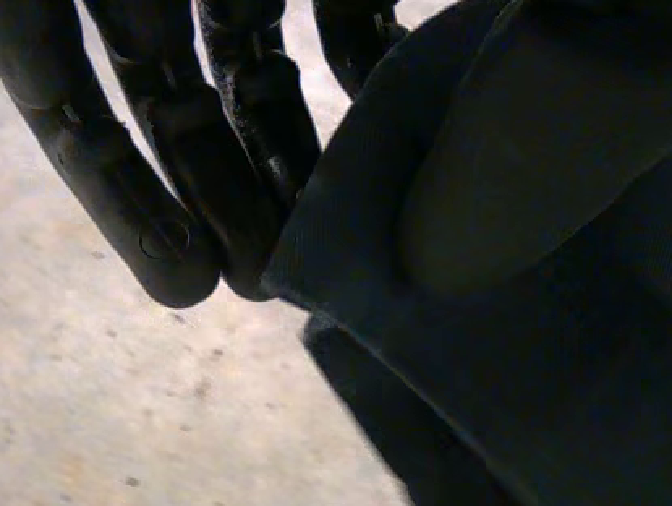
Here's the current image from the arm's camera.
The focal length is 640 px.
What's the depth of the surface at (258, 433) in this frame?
about 57.7 cm
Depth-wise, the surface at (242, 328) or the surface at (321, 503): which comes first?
the surface at (321, 503)
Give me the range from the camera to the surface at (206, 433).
about 58.2 cm
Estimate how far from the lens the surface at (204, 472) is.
about 56.1 cm
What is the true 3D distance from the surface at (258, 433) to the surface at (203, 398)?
about 6.7 cm
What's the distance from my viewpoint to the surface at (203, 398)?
about 60.2 cm
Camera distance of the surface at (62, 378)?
about 63.0 cm
